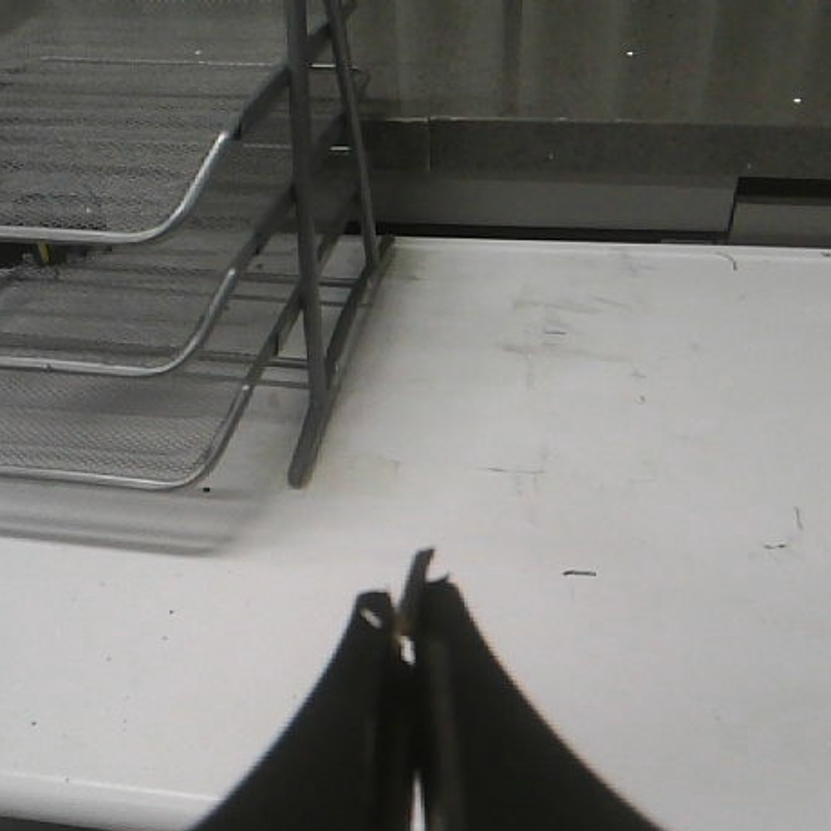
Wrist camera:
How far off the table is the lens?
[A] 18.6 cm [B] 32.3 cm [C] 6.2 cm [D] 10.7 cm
[B]
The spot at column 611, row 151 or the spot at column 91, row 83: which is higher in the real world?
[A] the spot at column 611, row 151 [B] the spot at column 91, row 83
[B]
